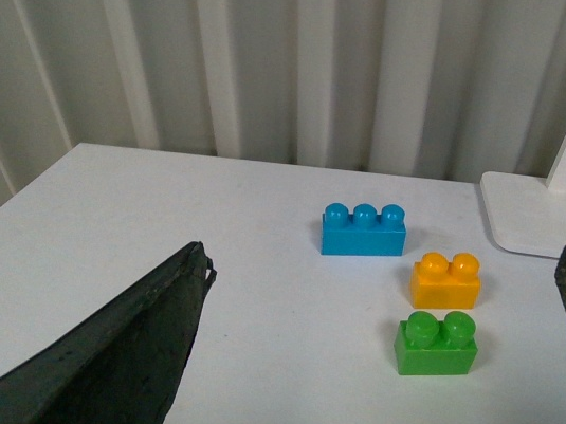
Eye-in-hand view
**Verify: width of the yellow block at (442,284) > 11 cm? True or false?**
false

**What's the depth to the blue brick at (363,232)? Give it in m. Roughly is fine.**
It's roughly 0.48 m from the lens.

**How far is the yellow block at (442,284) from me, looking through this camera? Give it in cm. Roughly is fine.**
That's 42 cm.

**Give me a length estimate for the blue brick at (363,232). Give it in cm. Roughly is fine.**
About 9 cm.

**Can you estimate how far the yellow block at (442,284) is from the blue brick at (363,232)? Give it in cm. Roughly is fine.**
Roughly 11 cm in a straight line.

